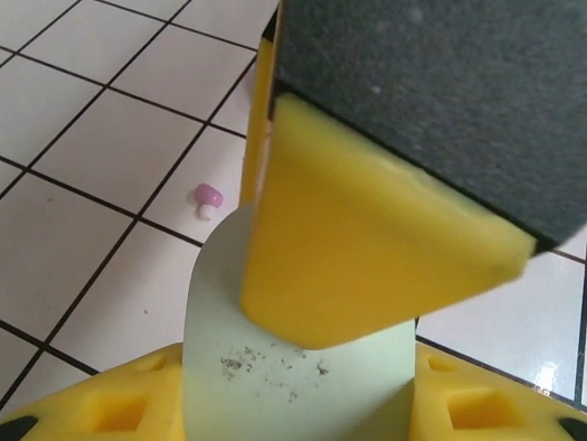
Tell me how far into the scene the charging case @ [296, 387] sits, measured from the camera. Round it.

around 3 in

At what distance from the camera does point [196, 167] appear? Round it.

around 13 in

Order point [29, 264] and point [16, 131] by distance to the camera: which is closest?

point [29, 264]

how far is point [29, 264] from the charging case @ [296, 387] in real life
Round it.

around 11 in

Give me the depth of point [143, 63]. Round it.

around 15 in

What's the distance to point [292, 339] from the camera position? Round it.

around 3 in

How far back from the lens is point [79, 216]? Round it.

around 12 in

